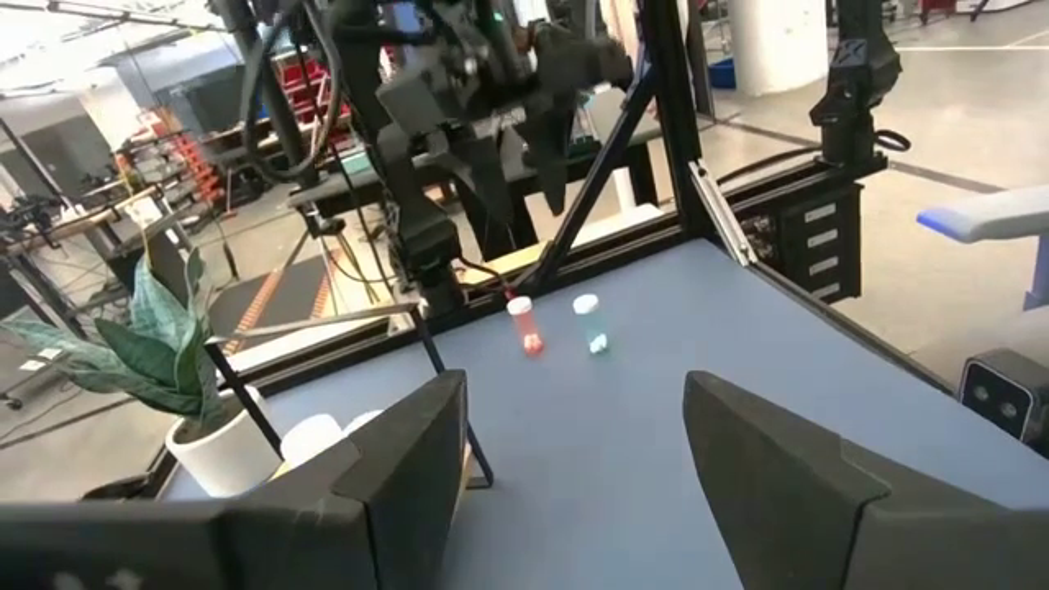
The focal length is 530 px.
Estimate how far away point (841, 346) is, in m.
0.474
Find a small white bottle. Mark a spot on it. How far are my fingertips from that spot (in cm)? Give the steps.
Where the fingertips would meet: at (578, 392), depth ≈ 11.0 cm
Small white bottle: at (584, 305), depth ≈ 55.4 cm
Ahead = object depth - fingertip depth = 55.4 - 11.0 = 44.4 cm
Right of the fingertips ≈ 4.7 cm
Down from the fingertips ≈ -1.3 cm
Straight-line distance = sqrt(ahead^2 + right^2 + down^2) = sqrt(44.4^2 + 4.7^2 + (-1.3)^2) = 44.7 cm
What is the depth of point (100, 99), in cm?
396.3
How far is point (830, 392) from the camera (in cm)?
43.1
